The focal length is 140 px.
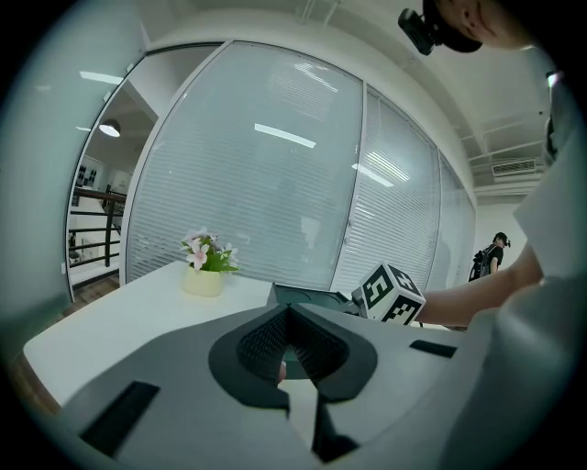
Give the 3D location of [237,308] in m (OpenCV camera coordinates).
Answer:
(-0.161, 0.211, 0.353)

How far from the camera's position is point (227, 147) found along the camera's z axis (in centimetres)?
54.9

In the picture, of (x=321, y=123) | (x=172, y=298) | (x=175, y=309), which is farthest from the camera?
(x=321, y=123)

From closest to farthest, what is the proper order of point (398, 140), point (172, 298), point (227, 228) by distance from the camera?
point (172, 298), point (227, 228), point (398, 140)

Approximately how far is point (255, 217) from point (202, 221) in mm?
242

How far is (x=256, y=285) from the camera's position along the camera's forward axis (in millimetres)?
559

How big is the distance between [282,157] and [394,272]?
25.38 inches

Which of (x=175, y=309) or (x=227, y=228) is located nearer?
(x=175, y=309)

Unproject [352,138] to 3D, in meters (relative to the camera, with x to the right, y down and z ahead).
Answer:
(0.355, -0.586, 0.696)

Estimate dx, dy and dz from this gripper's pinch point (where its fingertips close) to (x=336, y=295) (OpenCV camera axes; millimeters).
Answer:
(145, 161, 352)

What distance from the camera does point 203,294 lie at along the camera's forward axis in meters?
0.348

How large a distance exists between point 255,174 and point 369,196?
638 millimetres

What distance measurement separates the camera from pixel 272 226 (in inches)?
24.56

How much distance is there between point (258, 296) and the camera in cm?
45.9

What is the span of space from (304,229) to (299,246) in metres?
0.088

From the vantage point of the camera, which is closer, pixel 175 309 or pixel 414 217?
pixel 175 309

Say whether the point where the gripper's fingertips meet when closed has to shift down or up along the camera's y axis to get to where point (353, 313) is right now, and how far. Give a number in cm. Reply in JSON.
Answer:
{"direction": "down", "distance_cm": 9.3}

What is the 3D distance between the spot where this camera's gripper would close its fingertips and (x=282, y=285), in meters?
0.336

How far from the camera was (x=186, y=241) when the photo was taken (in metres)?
0.368

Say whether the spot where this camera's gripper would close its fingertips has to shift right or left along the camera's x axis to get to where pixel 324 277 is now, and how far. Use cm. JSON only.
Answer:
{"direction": "right", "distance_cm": 15.3}

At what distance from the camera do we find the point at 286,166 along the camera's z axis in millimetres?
619

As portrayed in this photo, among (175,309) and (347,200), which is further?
(347,200)

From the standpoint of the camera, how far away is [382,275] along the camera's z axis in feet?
0.596

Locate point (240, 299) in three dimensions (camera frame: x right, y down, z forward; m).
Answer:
(-0.171, 0.209, 0.409)

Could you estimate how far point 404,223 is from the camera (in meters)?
0.831

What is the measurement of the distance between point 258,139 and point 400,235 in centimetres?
105.0

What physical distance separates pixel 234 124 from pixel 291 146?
1.013ft
